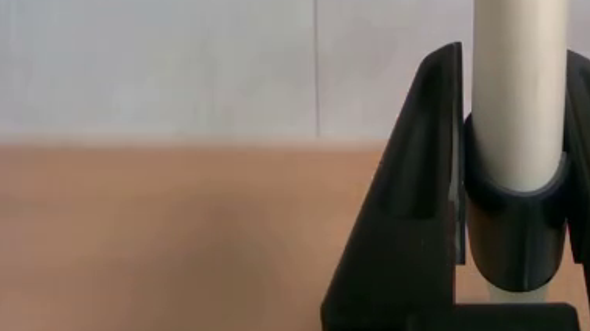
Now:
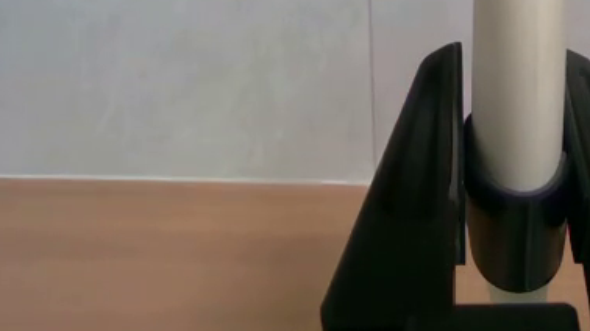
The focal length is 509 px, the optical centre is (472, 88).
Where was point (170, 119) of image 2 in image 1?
[107, 78]
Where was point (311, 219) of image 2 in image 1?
[258, 173]
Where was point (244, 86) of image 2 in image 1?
[186, 46]
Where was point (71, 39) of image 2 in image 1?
out of view
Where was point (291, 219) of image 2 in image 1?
[238, 173]
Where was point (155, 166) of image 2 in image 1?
[91, 124]
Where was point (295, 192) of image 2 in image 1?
[240, 148]
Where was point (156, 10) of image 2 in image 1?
out of view
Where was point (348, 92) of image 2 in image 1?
[292, 54]
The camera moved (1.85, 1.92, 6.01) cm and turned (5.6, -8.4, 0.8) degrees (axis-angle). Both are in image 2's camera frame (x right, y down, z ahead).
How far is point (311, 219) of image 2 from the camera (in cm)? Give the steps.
Match in image 1: (258, 173)
Lens distortion: small
Without the rotation = (258, 173) rotated by (-5.6, 8.4, -0.8) degrees = (339, 222)
Shift in x = 339 - 311 = 28 px
Pixels from centre = 339 - 472 = -133 px
Depth = (focal length · move right - pixels from centre · move ahead) / shift = (509 · 1.85 - (-133) · 6.01) / 28 = (941.65 - (-799.33)) / 28 = 1740.98 / 28 = 62.2 cm
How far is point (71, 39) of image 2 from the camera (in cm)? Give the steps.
Match in image 1: out of view, so can't triangulate
Depth ≈ 60.9 cm
